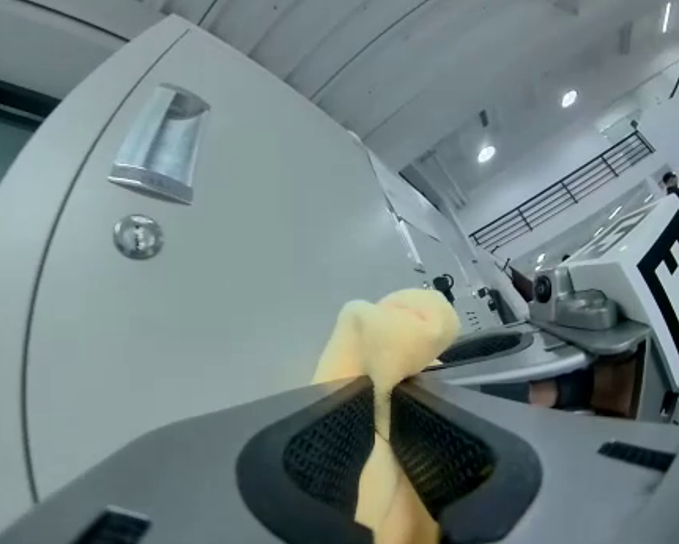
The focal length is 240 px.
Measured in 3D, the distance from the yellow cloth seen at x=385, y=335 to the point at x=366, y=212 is 202 mm.
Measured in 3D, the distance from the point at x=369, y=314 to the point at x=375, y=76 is 1570 mm.
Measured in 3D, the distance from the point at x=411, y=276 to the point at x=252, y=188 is 203 mm.
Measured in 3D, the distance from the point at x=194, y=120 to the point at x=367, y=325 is 176 mm.
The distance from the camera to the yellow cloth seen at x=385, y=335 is 98 mm.
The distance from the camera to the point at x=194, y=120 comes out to 140 mm.
